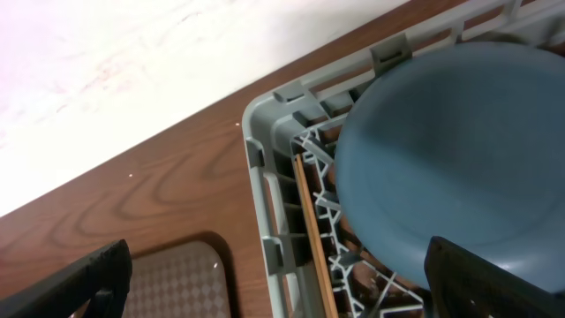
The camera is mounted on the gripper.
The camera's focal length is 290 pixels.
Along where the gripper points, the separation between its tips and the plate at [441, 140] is 0.116 metres.
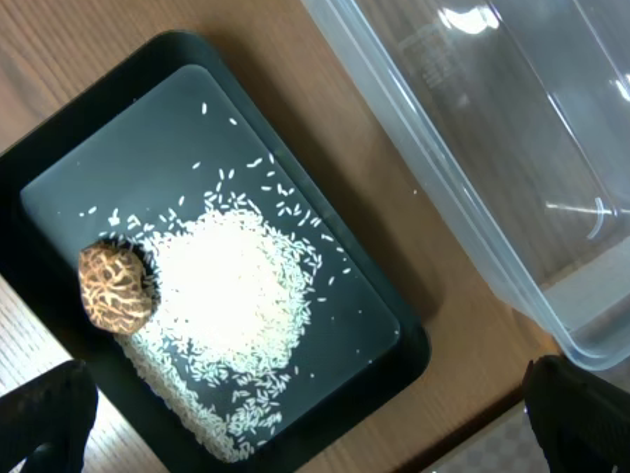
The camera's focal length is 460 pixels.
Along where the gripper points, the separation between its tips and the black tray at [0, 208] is 0.209 metres.
